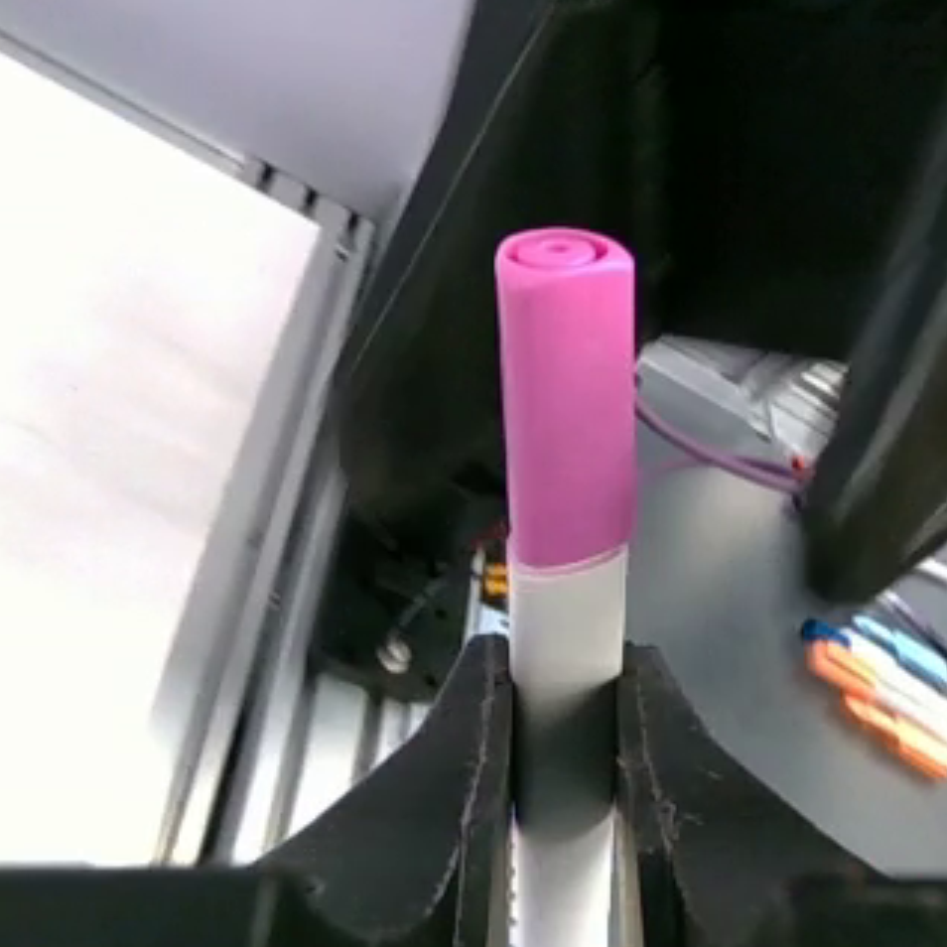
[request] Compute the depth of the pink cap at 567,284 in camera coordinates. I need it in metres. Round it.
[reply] 0.10 metres
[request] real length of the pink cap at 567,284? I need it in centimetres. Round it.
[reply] 3 centimetres
